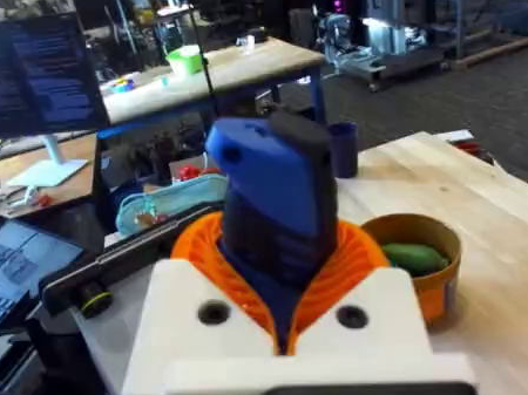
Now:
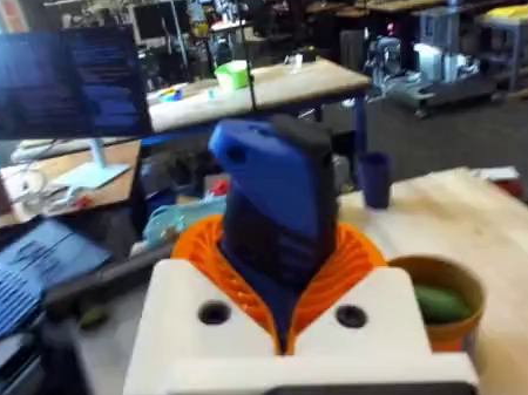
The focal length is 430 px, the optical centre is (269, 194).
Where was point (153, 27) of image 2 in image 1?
[94, 17]
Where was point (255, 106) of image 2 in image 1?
[211, 90]
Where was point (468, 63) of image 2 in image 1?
[415, 35]
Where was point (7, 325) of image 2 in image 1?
out of view
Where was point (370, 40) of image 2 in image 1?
[319, 17]
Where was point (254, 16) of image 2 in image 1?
[200, 0]
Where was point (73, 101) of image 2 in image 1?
[20, 97]
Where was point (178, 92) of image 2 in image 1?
[130, 81]
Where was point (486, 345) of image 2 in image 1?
[464, 288]
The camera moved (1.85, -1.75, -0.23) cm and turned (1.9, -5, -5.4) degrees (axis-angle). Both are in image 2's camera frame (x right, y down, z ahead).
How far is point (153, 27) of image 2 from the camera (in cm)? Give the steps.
In image 1: (94, 17)
Lens distortion: small
Corrected for the turn = (94, 17) rotated by (-1.9, 5, 5.4) degrees = (154, 25)
Shift in y = 25 - 27 = -2 px, too small to triangulate
Estimated depth ~ 393.4 cm
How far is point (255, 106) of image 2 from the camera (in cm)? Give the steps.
In image 1: (211, 90)
Lens distortion: small
Corrected for the turn = (211, 90) rotated by (-1.9, 5, 5.4) degrees = (258, 102)
Shift in y = 102 - 106 = -4 px, too small to triangulate
Estimated depth ~ 203.2 cm
